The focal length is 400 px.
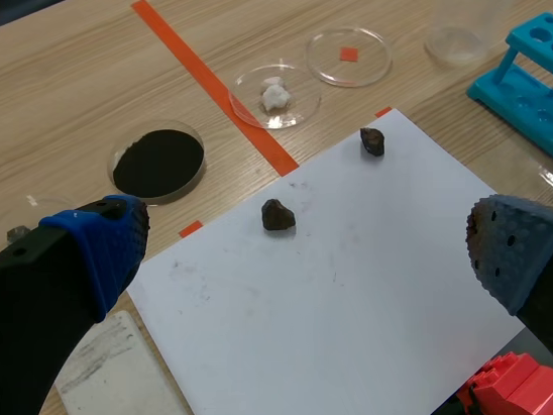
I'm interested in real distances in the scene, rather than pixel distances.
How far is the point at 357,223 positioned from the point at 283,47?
0.772 feet

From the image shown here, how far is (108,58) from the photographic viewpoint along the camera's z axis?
453 mm

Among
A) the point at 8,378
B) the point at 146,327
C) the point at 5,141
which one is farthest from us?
the point at 5,141

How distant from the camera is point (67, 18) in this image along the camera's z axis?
0.493 meters

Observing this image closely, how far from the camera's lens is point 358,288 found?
0.307 meters

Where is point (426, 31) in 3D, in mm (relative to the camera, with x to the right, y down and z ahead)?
(173, -203, 460)

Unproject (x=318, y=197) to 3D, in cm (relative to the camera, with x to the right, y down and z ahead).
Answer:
(3.7, -0.9, 35.0)

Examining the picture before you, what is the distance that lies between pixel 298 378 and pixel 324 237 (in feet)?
0.368

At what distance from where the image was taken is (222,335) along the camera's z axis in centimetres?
29.1

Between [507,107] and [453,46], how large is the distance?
93 mm

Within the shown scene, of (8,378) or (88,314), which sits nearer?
(8,378)

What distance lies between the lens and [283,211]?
1.071 ft

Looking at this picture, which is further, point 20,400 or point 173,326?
point 173,326

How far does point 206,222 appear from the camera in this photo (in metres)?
0.340

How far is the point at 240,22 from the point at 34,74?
24.2cm

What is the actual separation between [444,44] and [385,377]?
34.8 cm

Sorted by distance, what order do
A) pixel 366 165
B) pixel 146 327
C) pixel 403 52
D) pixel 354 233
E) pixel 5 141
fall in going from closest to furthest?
1. pixel 146 327
2. pixel 354 233
3. pixel 366 165
4. pixel 5 141
5. pixel 403 52

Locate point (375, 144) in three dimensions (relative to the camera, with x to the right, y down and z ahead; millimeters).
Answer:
(89, -56, 358)

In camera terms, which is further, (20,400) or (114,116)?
(114,116)

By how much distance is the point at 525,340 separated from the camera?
0.284 m

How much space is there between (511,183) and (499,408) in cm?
20.1

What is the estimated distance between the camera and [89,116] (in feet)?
1.337

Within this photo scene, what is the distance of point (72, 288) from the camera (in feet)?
0.277
